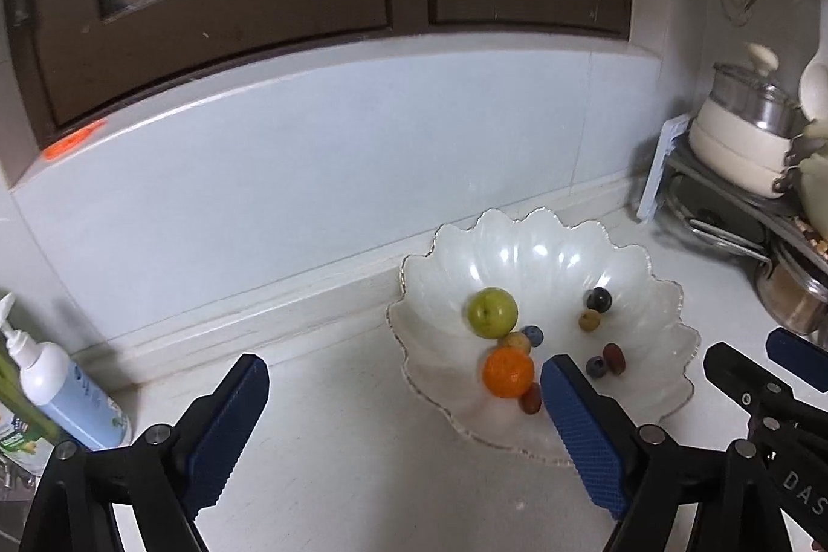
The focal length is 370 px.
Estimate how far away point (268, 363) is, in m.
0.344
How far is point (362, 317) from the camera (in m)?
0.387
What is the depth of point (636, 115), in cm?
43.5
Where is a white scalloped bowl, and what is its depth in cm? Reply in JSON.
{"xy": [544, 262], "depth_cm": 39.1}
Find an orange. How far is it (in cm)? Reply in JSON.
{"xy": [507, 370], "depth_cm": 27.9}
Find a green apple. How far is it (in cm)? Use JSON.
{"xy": [491, 311], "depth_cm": 32.1}
